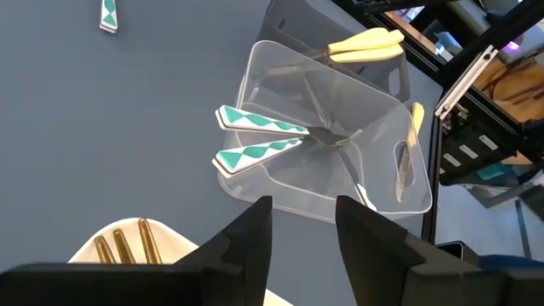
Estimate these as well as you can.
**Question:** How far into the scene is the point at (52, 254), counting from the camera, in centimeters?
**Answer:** 19.1 centimeters

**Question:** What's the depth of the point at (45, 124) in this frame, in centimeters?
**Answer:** 22.9 centimeters

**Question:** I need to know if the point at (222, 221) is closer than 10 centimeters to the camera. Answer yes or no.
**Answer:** no

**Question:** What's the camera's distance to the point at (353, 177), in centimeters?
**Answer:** 34.9 centimeters

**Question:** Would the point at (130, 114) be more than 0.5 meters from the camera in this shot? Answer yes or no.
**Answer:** no

